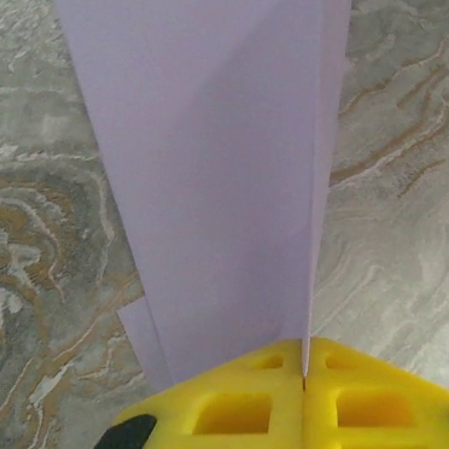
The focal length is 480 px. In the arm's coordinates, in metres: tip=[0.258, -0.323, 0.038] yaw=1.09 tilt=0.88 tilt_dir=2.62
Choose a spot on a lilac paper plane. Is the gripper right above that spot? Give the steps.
Lilac paper plane: pixel (206, 44)
Where the gripper would land: (297, 373)
Gap right in the image ≈ -0.028 m
Gap up in the image ≈ 0.094 m
Image right, in the arm's axes = (cos(yaw), sin(yaw)) = (cos(1.09), sin(1.09)) = (0.462, 0.887)
Image up, in the arm's axes = (-sin(yaw), cos(yaw)) = (-0.887, 0.462)
Move = gap right * image right + gap up * image up = -0.028 * (0.462, 0.887) + 0.094 * (-0.887, 0.462) = (-0.096, 0.019) m
New position = tip + move = (0.258, -0.323) + (-0.096, 0.019) = (0.162, -0.304) m
Distance to move = sqrt((-0.096)^2 + 0.019^2) = 0.098 m
Lined up (within 0.02 m)? 0.098 >= 0.02, so no
